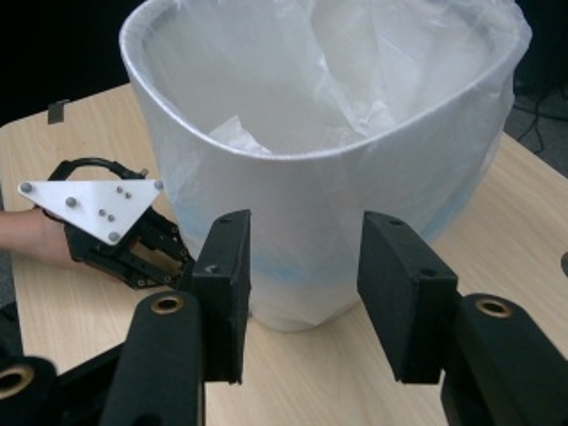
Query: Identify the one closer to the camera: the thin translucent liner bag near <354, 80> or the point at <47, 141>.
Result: the thin translucent liner bag near <354, 80>
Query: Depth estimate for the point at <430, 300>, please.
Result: 7.3 centimetres
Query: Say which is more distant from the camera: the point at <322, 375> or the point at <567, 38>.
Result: the point at <567, 38>
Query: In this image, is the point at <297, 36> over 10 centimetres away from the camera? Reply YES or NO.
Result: YES
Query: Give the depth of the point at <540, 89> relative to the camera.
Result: 158.0 centimetres
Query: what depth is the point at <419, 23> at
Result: 26.1 centimetres
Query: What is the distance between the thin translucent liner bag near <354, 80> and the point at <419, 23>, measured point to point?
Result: 7.6 centimetres
